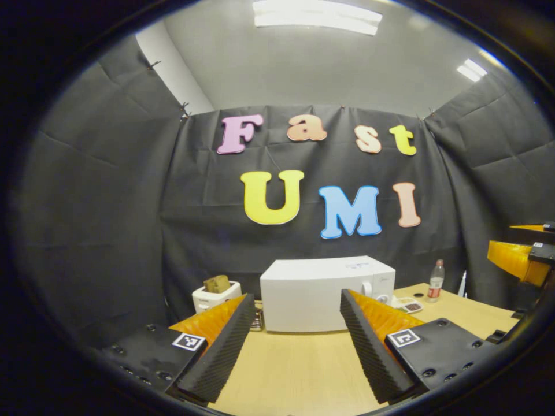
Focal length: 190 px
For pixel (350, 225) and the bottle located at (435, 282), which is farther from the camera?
Pixel (350, 225).
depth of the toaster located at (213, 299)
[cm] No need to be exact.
54 centimetres.
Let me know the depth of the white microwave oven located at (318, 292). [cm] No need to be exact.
51 centimetres.
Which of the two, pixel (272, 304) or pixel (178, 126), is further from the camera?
Pixel (178, 126).
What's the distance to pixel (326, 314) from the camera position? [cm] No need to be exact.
50 centimetres.
